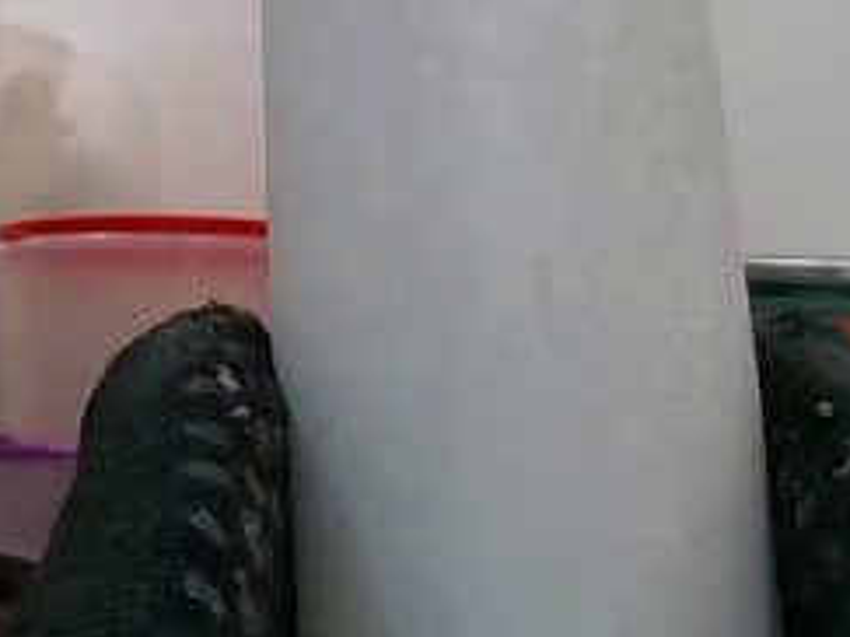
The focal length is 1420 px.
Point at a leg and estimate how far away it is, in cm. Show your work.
Location: (505, 341)
Edge pixels: (279, 314), (744, 297)
Apparent size = sqrt((744 - 279)**2 + (314 - 297)**2) = 465 px
True size ~ 2.8 cm
Depth = focal length * true size / apparent size = 1420 * 2.8 / 465 = 8.6 cm
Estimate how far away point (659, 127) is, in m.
0.084
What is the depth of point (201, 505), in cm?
7.1
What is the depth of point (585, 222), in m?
0.081
